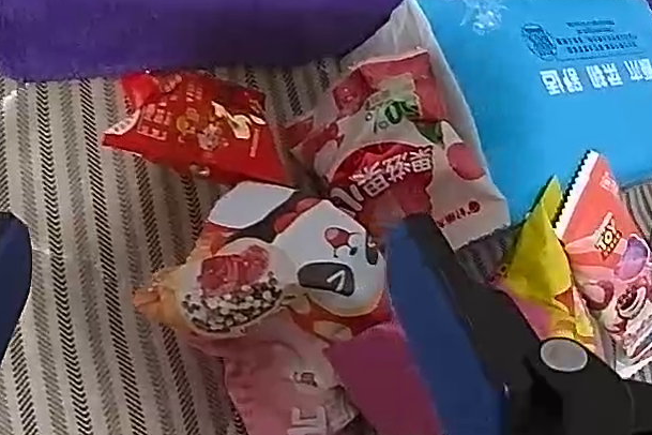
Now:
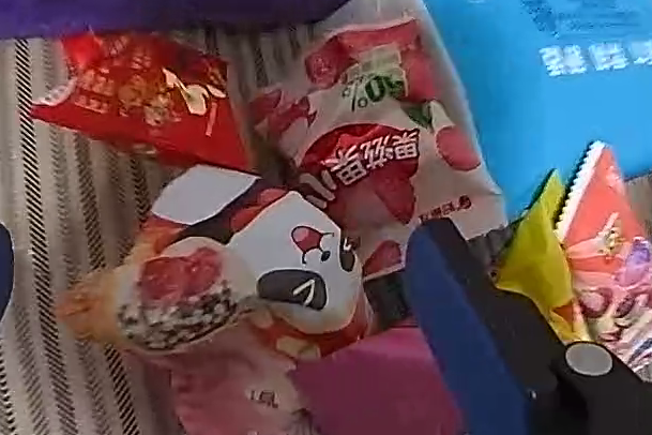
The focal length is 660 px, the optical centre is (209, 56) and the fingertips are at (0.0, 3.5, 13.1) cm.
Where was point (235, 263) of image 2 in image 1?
[279, 257]
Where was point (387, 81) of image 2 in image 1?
[403, 106]
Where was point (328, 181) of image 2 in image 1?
[355, 194]
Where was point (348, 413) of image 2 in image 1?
[374, 392]
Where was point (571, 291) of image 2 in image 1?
[570, 283]
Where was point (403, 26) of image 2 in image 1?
[416, 57]
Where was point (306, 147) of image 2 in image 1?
[336, 165]
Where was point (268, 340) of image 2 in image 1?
[306, 324]
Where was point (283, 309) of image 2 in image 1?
[318, 295]
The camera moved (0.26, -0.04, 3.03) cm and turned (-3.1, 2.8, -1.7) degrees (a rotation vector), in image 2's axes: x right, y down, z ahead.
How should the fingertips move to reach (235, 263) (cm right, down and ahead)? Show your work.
In image 1: (279, 257)
Lens distortion: too large to triangulate
Estimated depth ≈ 12.6 cm
Right of the camera = (x - centre x) * depth / focal length = (235 - 209) * 12.6 / 660 = 0.5 cm
Down from the camera = (y - centre y) * depth / focal length = (263 - 56) * 12.6 / 660 = 4.0 cm
From the fingertips = (right, down, depth) - fingertips = (0.5, 4.0, 12.6) - (0.0, 3.5, 13.1) = (0.5, 0.5, -0.5) cm
Between the fingers? yes
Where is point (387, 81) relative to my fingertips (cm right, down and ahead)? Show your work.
In image 1: (403, 106)
Lens distortion: too large to triangulate
Estimated depth ≈ 17.5 cm
Right of the camera = (x - centre x) * depth / focal length = (387 - 209) * 17.5 / 660 = 4.7 cm
Down from the camera = (y - centre y) * depth / focal length = (81 - 56) * 17.5 / 660 = 0.7 cm
From the fingertips = (right, down, depth) - fingertips = (4.7, 0.7, 17.5) - (0.0, 3.5, 13.1) = (4.7, -2.8, 4.4) cm
Between the fingers? no
